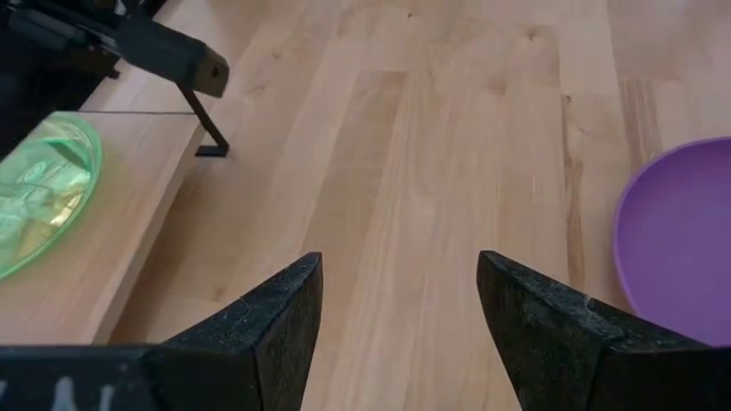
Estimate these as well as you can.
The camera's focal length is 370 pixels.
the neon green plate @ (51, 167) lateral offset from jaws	Left 25 cm
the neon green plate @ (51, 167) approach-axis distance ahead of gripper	18 cm
